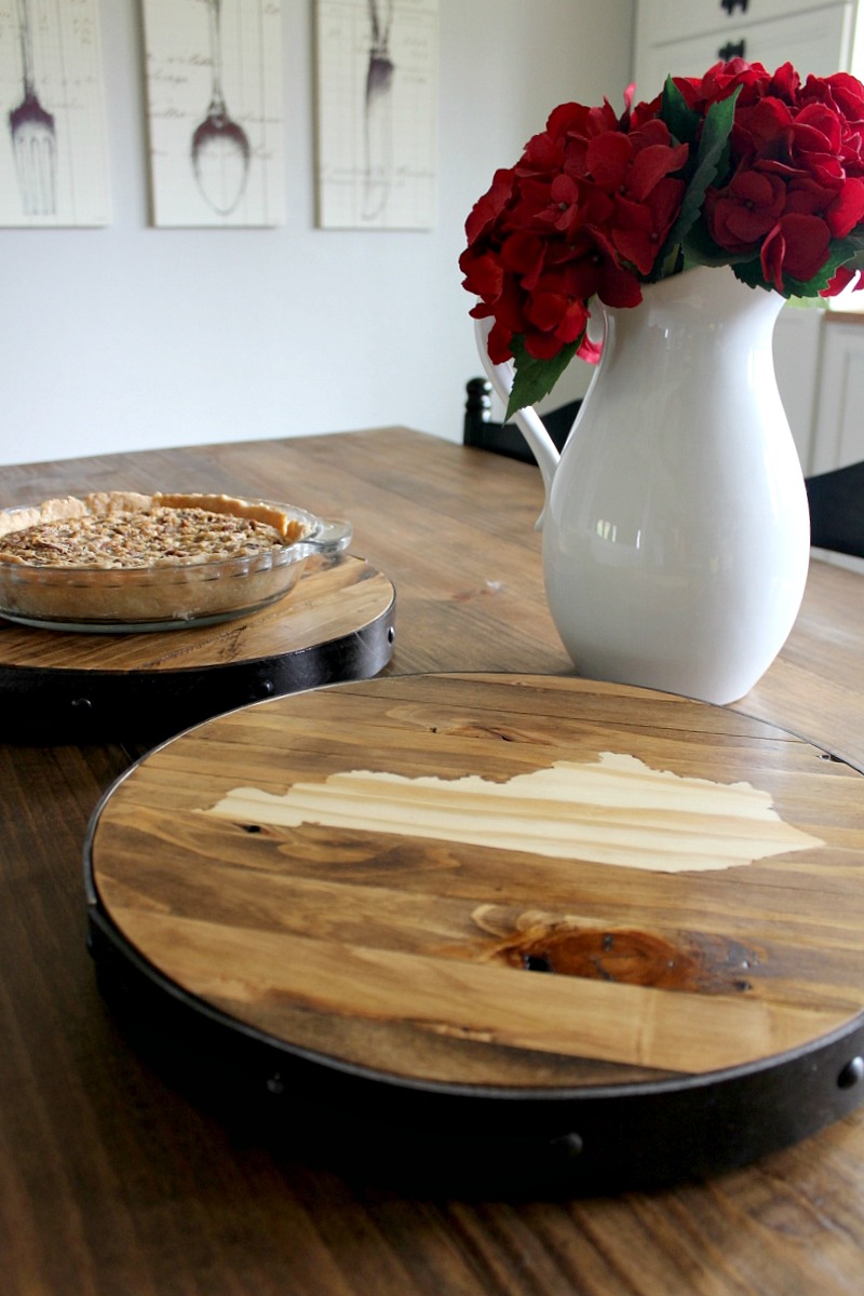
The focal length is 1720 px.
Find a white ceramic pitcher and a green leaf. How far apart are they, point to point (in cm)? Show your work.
White ceramic pitcher: at (675, 493), depth: about 105.7 cm
Green leaf: at (702, 171), depth: about 97.3 cm
Gap in the image plane: about 17.4 cm
Depth gap = 105.7 - 97.3 = 8.4 cm
Total distance = sqrt(gap in the image plane^2 + depth gap^2) = sqrt(17.4^2 + 8.4^2) = 19.3 cm
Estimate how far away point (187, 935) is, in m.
0.792
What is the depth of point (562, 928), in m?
0.807
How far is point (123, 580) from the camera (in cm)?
112.3
